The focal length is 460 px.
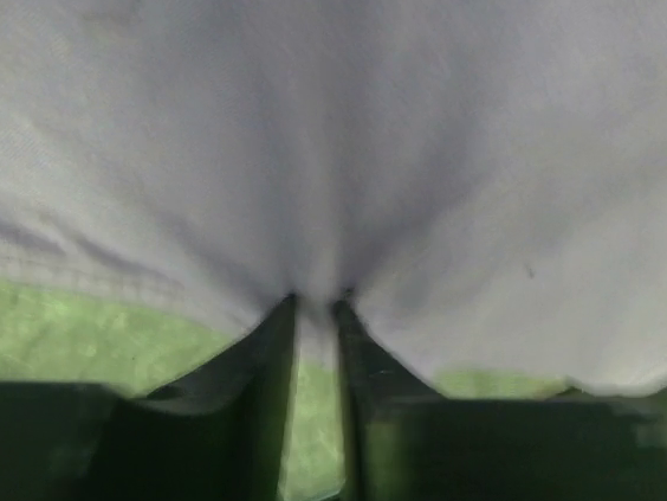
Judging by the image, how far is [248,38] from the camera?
0.304 ft

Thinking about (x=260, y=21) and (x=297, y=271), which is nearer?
(x=260, y=21)

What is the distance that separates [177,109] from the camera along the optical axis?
0.331 ft

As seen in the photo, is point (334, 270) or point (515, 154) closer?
point (515, 154)

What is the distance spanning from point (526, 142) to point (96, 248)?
118 millimetres

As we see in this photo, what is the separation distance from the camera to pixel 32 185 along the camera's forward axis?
4.27 inches

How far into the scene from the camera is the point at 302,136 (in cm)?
11.0

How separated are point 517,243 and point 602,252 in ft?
0.12

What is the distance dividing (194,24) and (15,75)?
1.47 inches

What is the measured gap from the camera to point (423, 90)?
0.348 feet

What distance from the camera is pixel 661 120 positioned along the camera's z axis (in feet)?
0.40

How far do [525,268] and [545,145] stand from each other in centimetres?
5.0

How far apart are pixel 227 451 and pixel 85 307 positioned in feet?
0.36

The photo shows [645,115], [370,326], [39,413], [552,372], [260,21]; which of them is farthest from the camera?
[552,372]

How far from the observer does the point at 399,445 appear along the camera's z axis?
3.2cm

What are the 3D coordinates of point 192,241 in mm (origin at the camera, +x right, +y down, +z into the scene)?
(-39, -3, 128)

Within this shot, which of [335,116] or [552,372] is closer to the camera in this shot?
[335,116]

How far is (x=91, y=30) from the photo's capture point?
0.287ft

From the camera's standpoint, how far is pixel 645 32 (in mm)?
103

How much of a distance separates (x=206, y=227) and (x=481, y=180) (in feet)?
0.25

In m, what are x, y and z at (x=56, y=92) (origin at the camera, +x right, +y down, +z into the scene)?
(-0.057, -0.032, 0.095)

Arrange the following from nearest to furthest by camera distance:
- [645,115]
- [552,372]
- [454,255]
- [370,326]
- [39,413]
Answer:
1. [39,413]
2. [645,115]
3. [454,255]
4. [370,326]
5. [552,372]

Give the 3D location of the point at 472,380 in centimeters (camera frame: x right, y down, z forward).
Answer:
(6.4, 6.0, 21.1)
